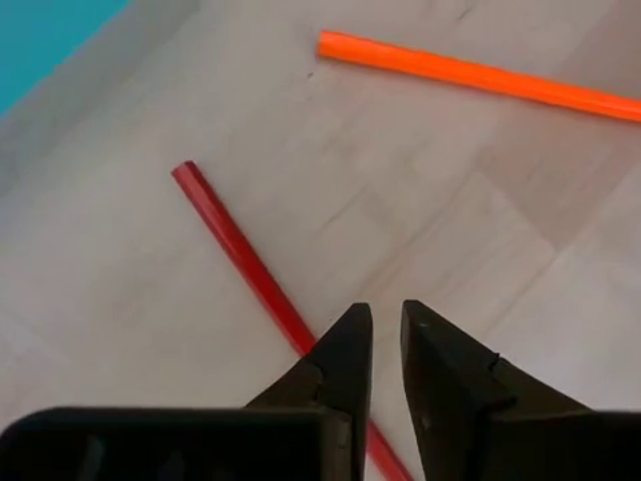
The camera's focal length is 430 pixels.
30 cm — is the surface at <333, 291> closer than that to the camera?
Yes.
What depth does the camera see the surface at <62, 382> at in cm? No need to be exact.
13 cm.
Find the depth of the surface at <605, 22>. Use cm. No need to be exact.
15 cm.
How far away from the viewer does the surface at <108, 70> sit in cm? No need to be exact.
13 cm.
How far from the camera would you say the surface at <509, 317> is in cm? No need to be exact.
15 cm.
